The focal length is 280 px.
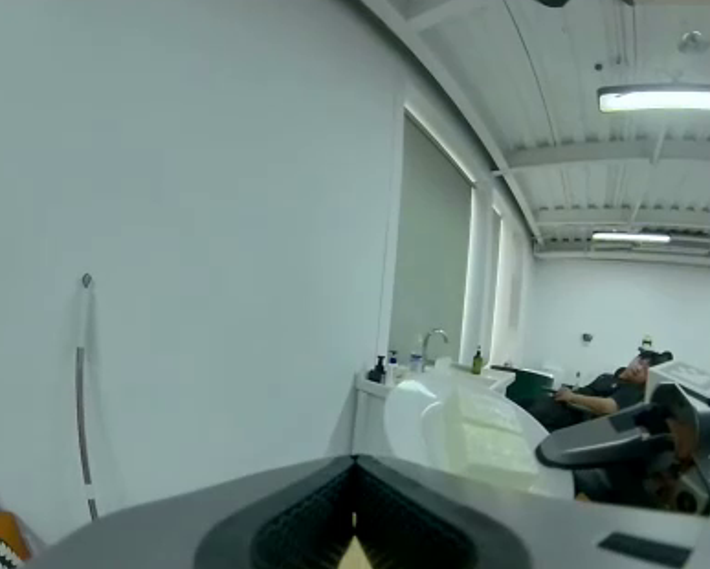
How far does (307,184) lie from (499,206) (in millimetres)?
2718

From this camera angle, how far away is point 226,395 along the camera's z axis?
714mm

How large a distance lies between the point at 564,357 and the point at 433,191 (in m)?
3.430

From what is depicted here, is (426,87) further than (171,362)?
Yes

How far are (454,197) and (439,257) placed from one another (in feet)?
1.983

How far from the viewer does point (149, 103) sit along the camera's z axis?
1.878 ft

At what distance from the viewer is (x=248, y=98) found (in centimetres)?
77.8

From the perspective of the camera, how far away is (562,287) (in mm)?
3643

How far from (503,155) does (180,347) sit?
9.654 feet

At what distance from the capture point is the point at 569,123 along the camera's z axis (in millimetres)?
1846

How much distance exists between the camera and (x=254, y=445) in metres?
0.759

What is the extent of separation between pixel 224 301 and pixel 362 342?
59.0cm

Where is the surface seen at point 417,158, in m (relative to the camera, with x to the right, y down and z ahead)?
(0.401, -0.828, 1.750)

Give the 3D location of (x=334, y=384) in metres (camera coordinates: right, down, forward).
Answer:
(-0.078, 0.381, 1.008)

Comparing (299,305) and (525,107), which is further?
(525,107)

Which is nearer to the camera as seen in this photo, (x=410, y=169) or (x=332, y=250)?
(x=332, y=250)

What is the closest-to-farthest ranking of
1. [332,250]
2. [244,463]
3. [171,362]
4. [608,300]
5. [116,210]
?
1. [116,210]
2. [171,362]
3. [244,463]
4. [332,250]
5. [608,300]

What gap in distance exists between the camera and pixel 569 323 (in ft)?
11.499

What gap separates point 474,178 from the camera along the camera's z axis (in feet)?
8.025

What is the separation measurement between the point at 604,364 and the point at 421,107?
163.49 inches

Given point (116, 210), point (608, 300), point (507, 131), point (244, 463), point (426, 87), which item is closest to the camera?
point (116, 210)

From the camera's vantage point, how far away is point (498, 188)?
2.699 meters

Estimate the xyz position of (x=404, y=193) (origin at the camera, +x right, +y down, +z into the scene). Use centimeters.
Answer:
(28.9, -54.1, 161.8)
